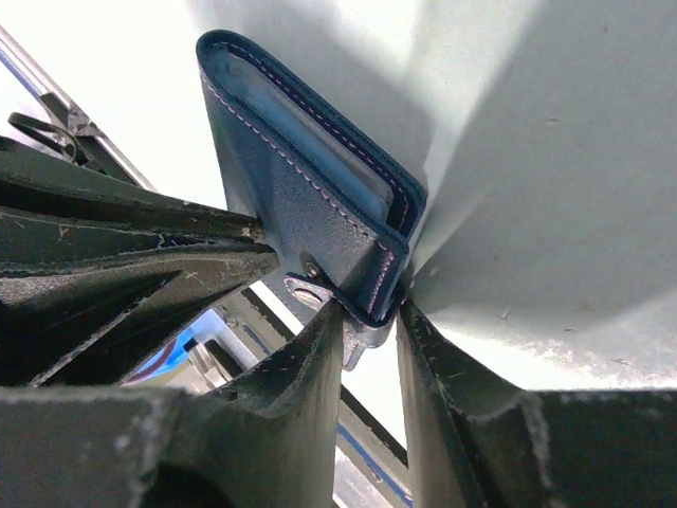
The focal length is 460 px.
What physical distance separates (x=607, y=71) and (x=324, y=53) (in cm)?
6.2

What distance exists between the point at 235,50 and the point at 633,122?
3.75 inches

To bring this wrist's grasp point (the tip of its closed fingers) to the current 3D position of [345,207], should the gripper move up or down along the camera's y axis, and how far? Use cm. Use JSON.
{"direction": "up", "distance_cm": 2.8}

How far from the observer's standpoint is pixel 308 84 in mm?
115

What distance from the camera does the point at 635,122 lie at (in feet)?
0.20

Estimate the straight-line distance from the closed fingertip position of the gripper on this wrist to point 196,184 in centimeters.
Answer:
13.5

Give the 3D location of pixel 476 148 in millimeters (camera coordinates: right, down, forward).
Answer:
(27, -20, 86)

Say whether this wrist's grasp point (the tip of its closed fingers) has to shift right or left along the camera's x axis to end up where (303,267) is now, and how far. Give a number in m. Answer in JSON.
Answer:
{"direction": "left", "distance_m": 0.022}

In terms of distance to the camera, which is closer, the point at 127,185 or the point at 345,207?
the point at 345,207

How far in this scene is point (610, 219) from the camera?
2.87 inches

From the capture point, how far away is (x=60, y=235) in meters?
0.11

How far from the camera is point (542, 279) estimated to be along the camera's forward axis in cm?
9.4

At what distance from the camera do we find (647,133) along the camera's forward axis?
0.199 feet

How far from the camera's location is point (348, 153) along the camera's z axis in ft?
0.36

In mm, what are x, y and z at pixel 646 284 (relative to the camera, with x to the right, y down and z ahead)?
(54, 5, 75)

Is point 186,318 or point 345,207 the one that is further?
point 186,318

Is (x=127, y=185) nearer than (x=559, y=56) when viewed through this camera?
No

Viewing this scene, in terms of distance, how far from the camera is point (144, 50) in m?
0.18

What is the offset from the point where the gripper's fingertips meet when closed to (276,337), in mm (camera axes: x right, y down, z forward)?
(-51, 38, 162)

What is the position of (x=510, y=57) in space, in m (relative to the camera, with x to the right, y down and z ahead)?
(0.027, -0.031, 0.070)

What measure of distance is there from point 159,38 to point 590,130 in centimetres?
15.4

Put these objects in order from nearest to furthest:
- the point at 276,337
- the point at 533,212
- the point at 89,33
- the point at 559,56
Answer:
1. the point at 559,56
2. the point at 533,212
3. the point at 89,33
4. the point at 276,337

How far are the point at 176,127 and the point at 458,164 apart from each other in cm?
15.9

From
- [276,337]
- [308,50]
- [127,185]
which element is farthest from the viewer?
[276,337]

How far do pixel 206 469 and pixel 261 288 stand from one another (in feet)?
0.77

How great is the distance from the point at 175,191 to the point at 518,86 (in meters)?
0.25

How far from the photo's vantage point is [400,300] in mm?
142
